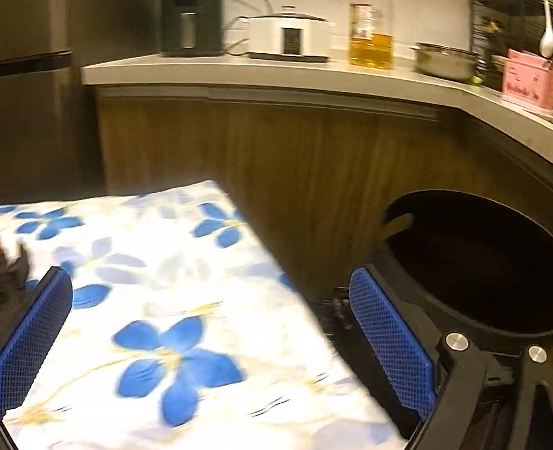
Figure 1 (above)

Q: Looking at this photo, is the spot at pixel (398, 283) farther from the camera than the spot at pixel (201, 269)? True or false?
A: False
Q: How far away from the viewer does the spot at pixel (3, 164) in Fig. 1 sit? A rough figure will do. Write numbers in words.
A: Seventy-four centimetres
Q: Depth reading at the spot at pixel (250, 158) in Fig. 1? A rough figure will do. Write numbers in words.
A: Eighty-four centimetres
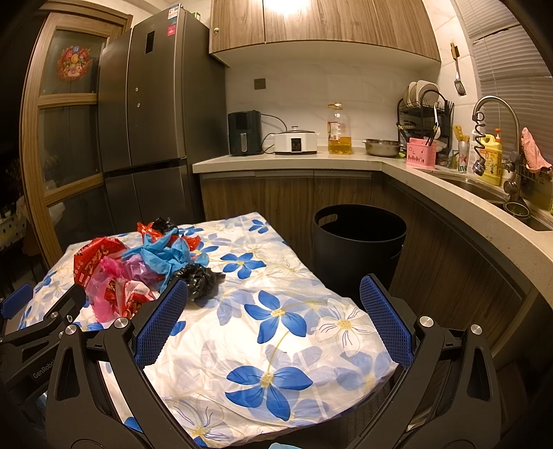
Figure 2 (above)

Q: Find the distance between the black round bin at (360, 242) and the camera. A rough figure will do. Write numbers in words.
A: Thirty-six centimetres
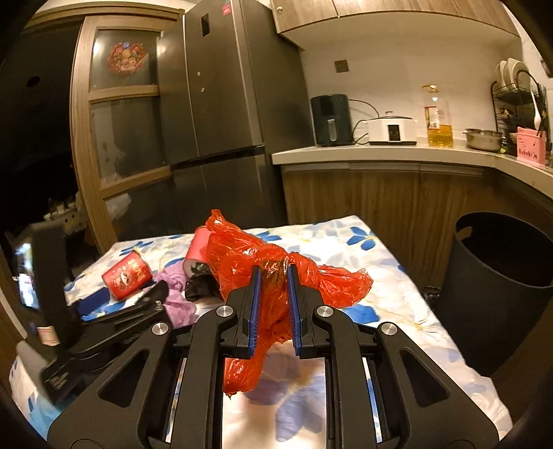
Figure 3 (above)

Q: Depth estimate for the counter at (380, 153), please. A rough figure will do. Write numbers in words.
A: Seventy centimetres
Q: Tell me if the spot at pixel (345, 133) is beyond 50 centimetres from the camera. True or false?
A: True
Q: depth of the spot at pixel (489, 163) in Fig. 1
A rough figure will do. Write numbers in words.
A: Sixty-four centimetres
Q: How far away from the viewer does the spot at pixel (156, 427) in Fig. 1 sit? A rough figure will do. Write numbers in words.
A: Eighteen centimetres
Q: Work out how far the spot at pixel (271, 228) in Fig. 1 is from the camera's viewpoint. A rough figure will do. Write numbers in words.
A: Ninety-five centimetres
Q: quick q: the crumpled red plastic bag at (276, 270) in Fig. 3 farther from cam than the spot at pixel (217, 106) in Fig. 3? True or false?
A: False
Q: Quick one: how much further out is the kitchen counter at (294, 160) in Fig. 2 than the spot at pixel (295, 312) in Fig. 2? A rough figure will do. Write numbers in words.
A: Sixty-seven centimetres
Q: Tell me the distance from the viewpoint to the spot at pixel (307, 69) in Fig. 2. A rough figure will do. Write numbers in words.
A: One hundred twenty-four centimetres
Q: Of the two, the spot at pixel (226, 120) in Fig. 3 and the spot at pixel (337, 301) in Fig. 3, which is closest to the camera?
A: The spot at pixel (337, 301) in Fig. 3
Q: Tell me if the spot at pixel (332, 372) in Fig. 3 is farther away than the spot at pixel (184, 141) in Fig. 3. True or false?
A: False
